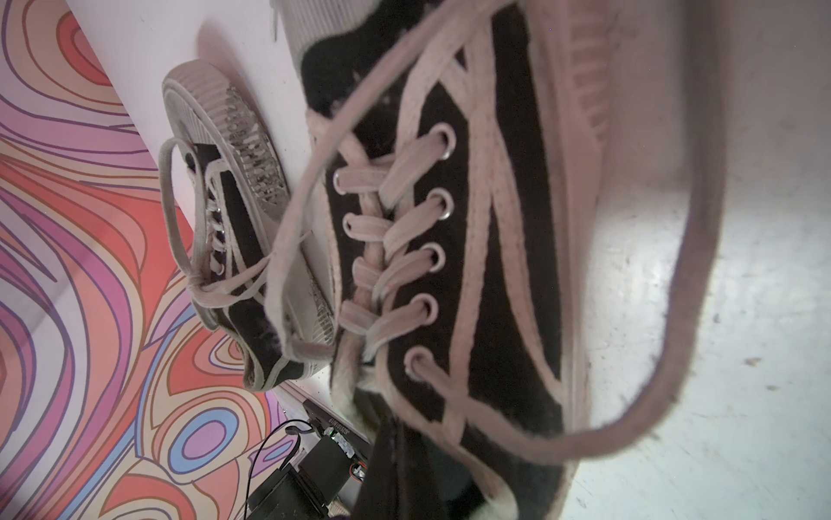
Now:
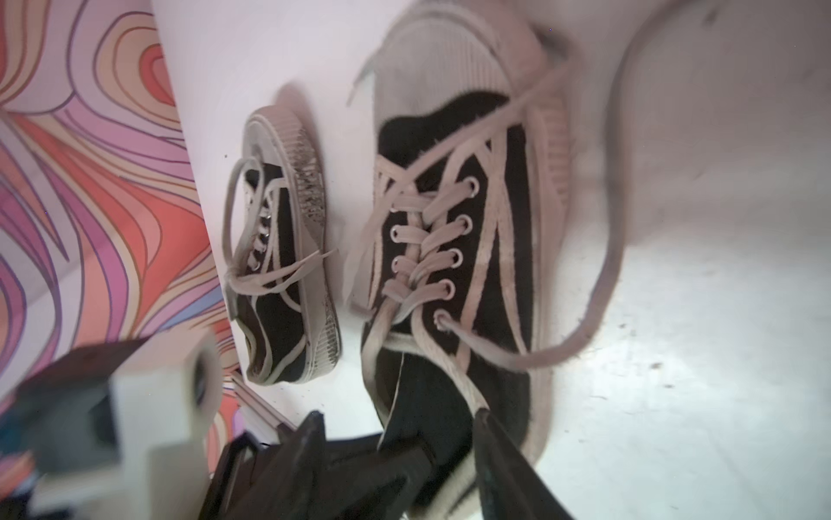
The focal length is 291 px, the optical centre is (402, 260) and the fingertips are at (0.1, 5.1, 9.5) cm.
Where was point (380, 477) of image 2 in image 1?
out of view
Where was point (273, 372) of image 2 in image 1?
[268, 379]
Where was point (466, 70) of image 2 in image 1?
out of view
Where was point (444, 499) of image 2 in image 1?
out of view
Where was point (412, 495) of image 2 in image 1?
out of view
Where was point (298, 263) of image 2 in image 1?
[264, 260]
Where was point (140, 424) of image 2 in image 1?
out of view
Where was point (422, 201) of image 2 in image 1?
[376, 175]
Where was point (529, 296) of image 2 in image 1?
[553, 304]
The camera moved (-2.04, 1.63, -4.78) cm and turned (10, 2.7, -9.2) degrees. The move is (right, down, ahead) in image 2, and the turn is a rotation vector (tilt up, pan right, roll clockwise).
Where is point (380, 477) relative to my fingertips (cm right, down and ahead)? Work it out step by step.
Match in image 1: out of view, so can't triangulate
Depth by eye ≈ 13.8 cm
Right of the camera ≈ -1.0 cm
Down from the camera ≈ 9.6 cm
Offset = (right, down, depth) - fingertips = (-1.0, 9.6, 13.8) - (0.1, 5.1, 9.5) = (-1.1, 4.5, 4.3) cm
Would the fingertips close on that exact spot? no
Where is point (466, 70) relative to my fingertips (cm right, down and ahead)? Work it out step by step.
Match in image 1: out of view, so can't triangulate
Depth by eye ≈ 12.2 cm
Right of the camera ≈ 2.7 cm
Down from the camera ≈ -7.4 cm
Offset = (right, down, depth) - fingertips = (2.7, -7.4, 12.2) - (0.1, 5.1, 9.5) = (2.6, -12.5, 2.7) cm
Would the fingertips close on that exact spot? no
